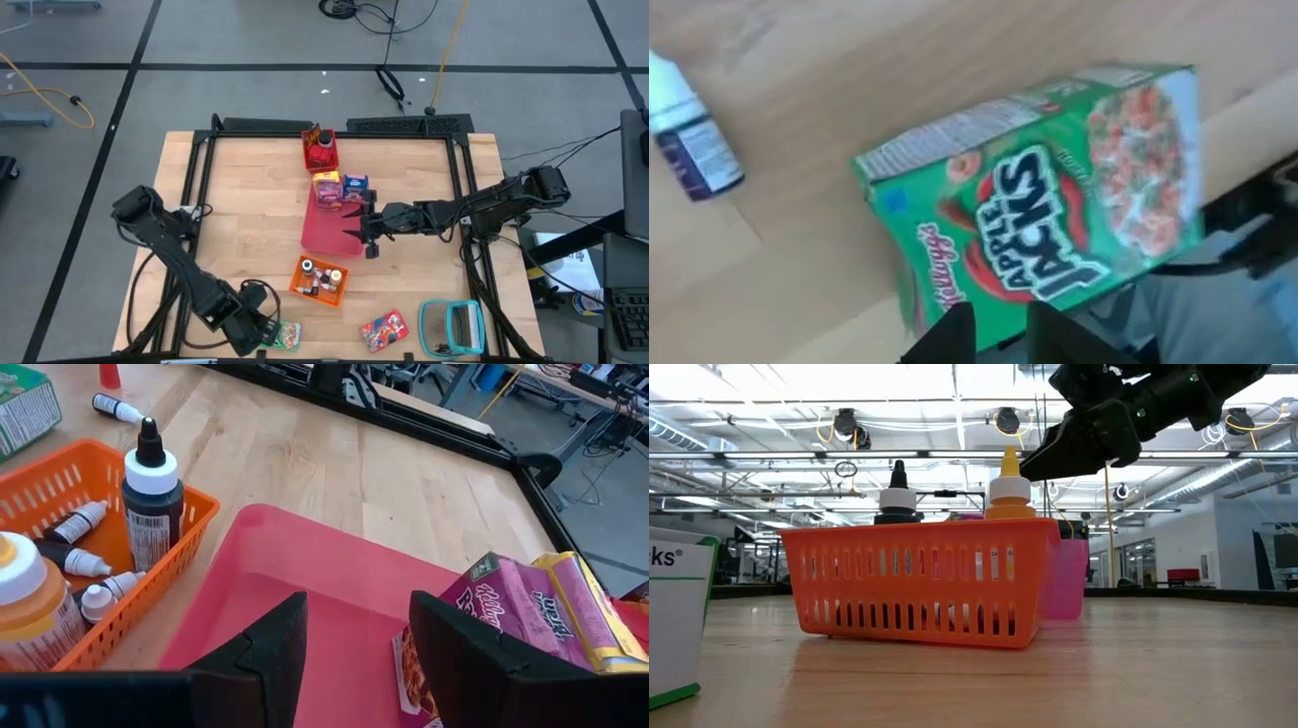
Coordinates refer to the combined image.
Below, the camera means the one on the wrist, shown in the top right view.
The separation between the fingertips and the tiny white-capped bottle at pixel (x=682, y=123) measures 0.109 m.
